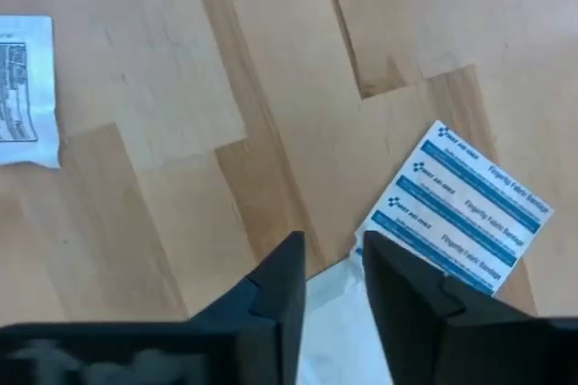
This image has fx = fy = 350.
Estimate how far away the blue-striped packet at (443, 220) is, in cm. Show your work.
Real size ≈ 6.0 cm
Opposite edges: (390, 183), (513, 269)
Apparent size = sqrt((513 - 390)^2 + (269 - 183)^2) = 150 px
Distance from the camera = focal length * real size / apparent size = 350 * 6.0 / 150 = 14.0 cm
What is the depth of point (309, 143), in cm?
12.8
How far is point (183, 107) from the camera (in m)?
0.125
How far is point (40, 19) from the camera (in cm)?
11.9
